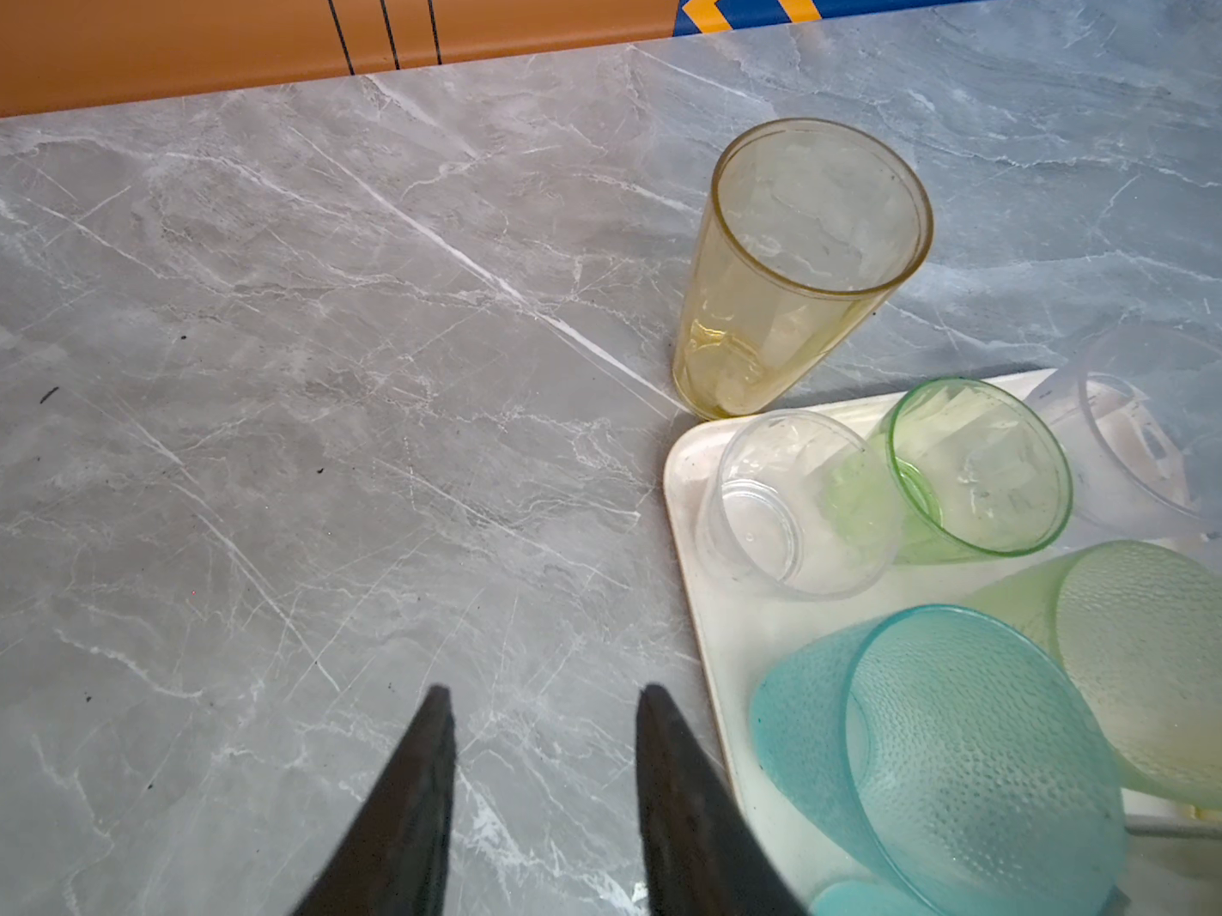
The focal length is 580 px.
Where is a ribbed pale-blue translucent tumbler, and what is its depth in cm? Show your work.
Position in the image: (926, 735)
Endpoints: (869, 869), (1047, 655)
Span in pixels = sqrt((1047 - 869)**2 + (869 - 655)**2) = 278 px
Actual span ~ 8.1 cm
Distance from the camera = focal length * actual span / span in pixels = 580 * 8.1 / 278 = 16.9 cm
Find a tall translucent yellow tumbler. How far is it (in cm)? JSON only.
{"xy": [800, 177], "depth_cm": 25.0}
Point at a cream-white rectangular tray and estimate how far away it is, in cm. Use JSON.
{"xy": [749, 631], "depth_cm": 28.7}
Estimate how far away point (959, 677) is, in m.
0.176
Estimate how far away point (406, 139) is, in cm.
42.7
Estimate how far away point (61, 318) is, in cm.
36.4
